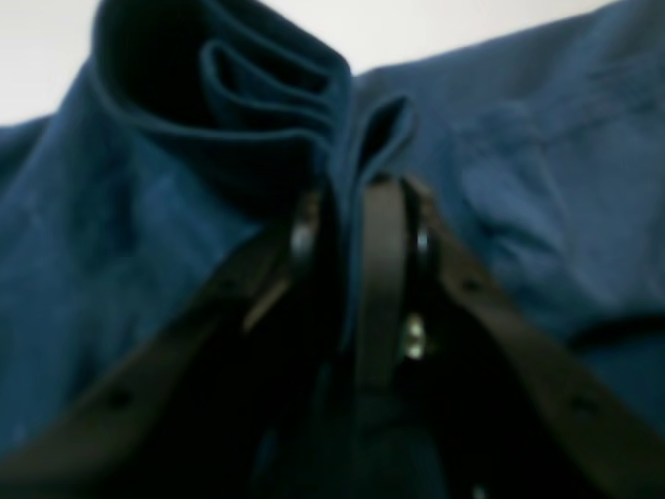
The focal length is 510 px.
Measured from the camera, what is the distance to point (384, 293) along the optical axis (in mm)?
100

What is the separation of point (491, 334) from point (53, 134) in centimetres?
12.5

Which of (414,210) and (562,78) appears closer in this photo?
(414,210)

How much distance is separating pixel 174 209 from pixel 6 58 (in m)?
0.070

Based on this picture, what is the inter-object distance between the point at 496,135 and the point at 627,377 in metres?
0.090

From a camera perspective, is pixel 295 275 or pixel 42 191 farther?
pixel 42 191

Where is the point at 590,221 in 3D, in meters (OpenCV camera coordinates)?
(0.086, -0.009, 0.167)

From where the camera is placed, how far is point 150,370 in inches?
2.70

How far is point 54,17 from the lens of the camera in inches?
6.19

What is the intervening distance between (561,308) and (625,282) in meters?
0.024

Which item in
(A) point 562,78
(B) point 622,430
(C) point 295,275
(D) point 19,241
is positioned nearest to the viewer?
(B) point 622,430

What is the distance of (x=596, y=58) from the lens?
0.609ft

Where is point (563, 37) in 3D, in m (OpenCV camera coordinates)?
(0.091, -0.083, 0.194)

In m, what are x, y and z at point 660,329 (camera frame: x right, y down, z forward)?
(0.108, 0.026, 0.163)

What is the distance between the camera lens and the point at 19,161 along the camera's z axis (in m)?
0.140

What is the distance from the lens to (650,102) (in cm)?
18.4

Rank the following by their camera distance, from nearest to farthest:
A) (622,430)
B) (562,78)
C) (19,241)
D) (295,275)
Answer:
(622,430) < (295,275) < (19,241) < (562,78)

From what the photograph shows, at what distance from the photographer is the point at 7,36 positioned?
5.99 inches

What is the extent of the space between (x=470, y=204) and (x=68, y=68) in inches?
5.09

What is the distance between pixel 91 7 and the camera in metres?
0.161

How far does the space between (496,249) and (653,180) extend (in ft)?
0.226

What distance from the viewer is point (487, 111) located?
17.3cm
